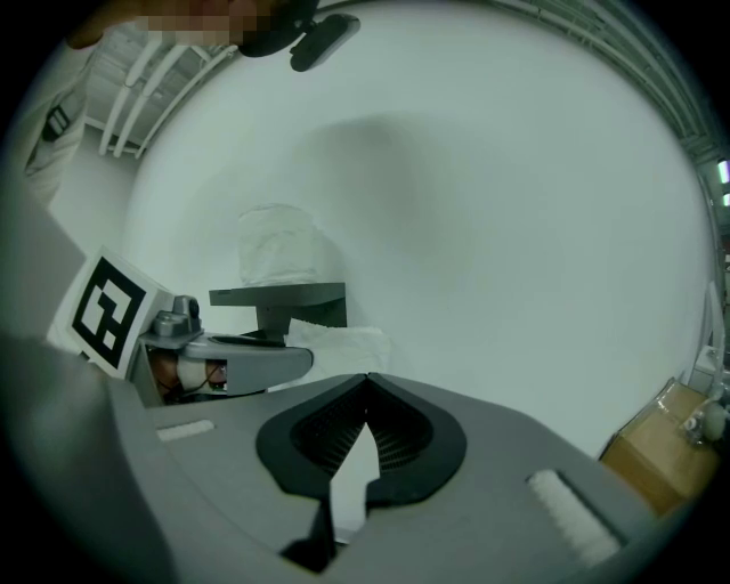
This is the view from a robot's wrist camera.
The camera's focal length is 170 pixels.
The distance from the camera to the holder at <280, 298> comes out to 153 mm.
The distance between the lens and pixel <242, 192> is 274 mm.
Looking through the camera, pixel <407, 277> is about 222 mm away.
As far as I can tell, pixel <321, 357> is 155 mm from the camera.
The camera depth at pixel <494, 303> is 200 mm.
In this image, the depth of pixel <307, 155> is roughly 245 mm.
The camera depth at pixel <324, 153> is 239 mm.
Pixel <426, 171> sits 211 mm from the camera.
